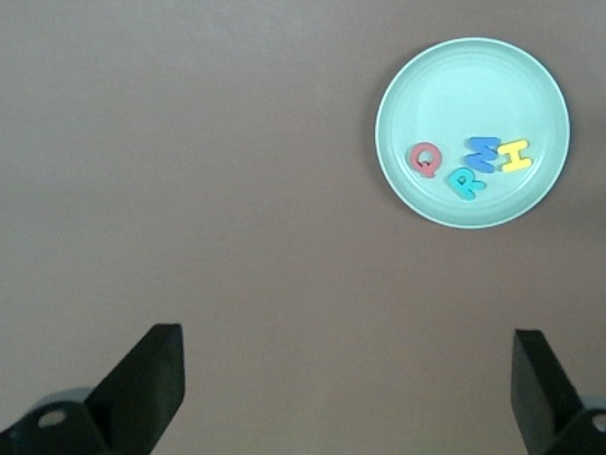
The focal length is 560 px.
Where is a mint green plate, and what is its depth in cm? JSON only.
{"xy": [460, 90], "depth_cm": 59.1}
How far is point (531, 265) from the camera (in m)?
0.623
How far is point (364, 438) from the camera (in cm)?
67.2
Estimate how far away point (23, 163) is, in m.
0.641
